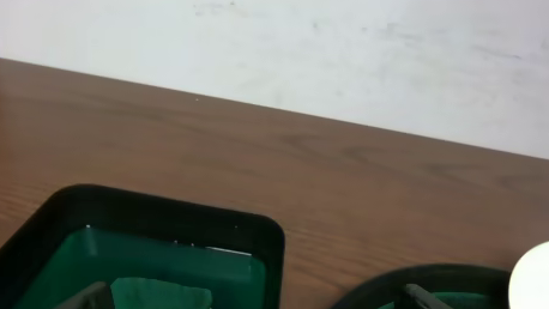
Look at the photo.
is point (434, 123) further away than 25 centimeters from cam yes
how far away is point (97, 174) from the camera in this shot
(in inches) 15.7 inches
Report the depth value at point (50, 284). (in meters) 0.273 meters
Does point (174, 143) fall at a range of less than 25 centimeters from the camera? no
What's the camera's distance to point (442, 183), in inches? 19.3 inches
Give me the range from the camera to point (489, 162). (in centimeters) 56.5 centimeters
